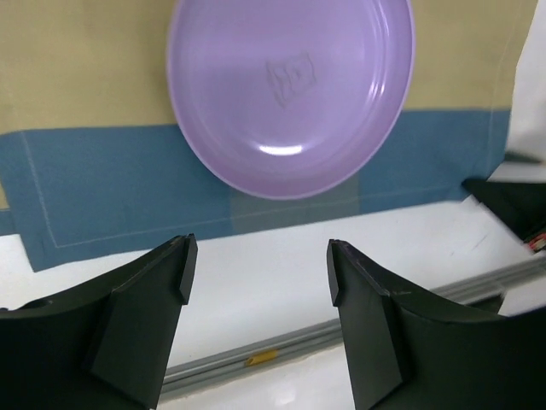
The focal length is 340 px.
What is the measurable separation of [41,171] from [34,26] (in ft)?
0.300

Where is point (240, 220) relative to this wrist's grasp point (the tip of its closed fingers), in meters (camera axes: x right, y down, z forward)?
(-0.024, -0.005, 0.162)

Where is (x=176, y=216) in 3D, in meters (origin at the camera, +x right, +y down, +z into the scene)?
(-0.083, 0.007, 0.285)

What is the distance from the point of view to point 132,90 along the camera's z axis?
23.1cm

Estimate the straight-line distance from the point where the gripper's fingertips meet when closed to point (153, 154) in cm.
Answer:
14.8

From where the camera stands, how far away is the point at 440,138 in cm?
36.2

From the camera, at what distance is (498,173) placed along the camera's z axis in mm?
431

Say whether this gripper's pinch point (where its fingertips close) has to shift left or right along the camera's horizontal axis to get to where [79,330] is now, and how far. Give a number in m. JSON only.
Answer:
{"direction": "left", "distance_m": 0.033}

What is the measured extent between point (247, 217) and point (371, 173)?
13.8 centimetres

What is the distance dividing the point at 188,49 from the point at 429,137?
0.852 feet

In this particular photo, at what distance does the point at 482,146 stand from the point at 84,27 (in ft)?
1.349

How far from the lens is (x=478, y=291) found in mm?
541

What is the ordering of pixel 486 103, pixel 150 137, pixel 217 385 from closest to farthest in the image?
1. pixel 150 137
2. pixel 486 103
3. pixel 217 385

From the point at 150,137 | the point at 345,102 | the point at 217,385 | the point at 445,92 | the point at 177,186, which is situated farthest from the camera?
the point at 217,385

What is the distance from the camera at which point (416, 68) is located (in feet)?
1.020

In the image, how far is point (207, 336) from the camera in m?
0.368

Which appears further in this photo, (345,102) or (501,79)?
(501,79)

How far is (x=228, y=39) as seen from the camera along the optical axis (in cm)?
23.7

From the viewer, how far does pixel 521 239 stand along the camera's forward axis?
337mm

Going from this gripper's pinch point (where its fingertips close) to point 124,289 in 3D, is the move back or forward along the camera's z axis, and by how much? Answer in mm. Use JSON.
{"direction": "back", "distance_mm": 62}

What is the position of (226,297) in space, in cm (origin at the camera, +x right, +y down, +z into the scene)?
(-4.9, 9.4, 35.2)

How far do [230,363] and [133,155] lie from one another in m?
0.279

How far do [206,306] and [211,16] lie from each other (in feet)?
0.862

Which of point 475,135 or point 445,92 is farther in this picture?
point 475,135

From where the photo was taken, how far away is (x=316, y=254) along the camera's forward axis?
0.373 m

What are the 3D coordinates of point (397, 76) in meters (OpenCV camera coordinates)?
(0.107, -0.113, 0.286)

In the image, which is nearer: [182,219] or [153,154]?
[153,154]
